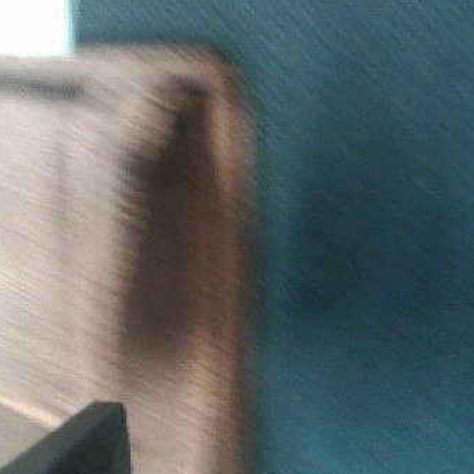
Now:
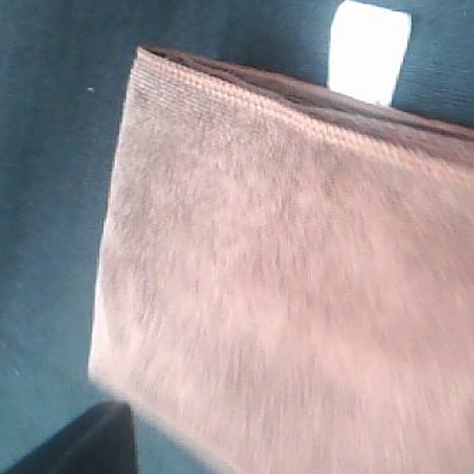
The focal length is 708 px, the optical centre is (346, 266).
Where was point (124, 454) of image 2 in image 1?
on the gripper
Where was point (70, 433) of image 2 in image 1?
on the gripper
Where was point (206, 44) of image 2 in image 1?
out of view
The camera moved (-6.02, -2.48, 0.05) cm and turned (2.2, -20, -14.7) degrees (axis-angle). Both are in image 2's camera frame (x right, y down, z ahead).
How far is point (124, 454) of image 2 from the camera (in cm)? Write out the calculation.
Match in image 1: it moves with the camera, so can't triangulate
Estimated depth ≈ 11.4 cm
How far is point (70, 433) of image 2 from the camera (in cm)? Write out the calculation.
Match in image 1: it moves with the camera, so can't triangulate
Estimated depth ≈ 10.0 cm
